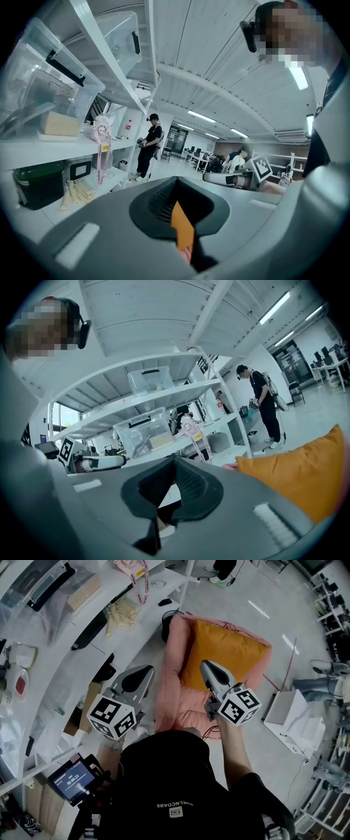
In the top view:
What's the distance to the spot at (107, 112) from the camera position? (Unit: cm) Somewhere near 95.0 cm.
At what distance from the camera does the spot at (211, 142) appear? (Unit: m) Its depth is about 5.353 m.
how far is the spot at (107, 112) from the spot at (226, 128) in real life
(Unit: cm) Approximately 501.2 cm.
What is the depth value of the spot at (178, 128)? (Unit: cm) I'd say 526.2 cm.
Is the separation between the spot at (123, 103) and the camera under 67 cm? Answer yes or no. no
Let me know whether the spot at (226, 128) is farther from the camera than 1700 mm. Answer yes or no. yes
